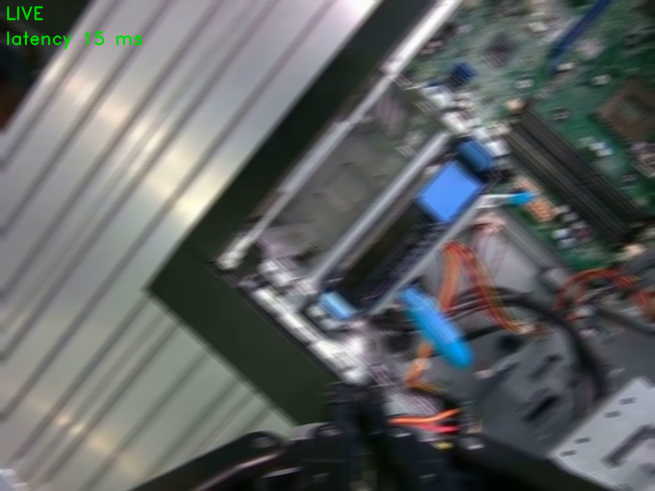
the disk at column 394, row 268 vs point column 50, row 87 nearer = the disk at column 394, row 268
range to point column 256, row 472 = 99 millimetres
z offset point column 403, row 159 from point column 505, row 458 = 256 millimetres
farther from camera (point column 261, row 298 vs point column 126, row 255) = point column 126, row 255
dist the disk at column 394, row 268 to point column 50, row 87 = 385 millimetres
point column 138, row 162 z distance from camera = 390 millimetres
